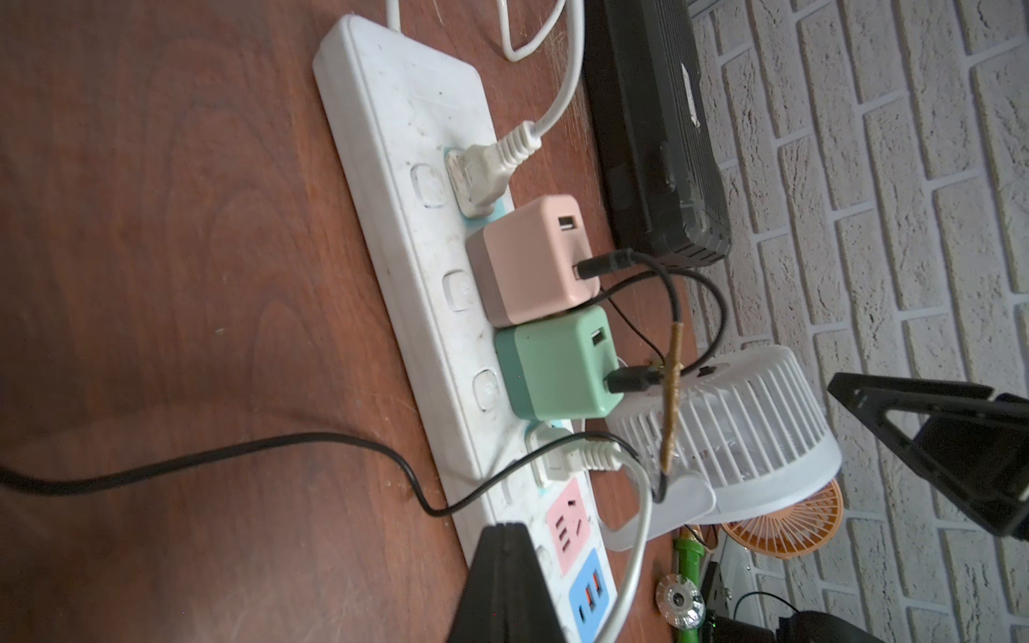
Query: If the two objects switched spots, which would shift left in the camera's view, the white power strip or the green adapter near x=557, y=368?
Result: the green adapter
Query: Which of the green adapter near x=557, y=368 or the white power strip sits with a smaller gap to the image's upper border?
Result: the white power strip
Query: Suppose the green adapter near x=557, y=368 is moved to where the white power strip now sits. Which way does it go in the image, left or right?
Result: left
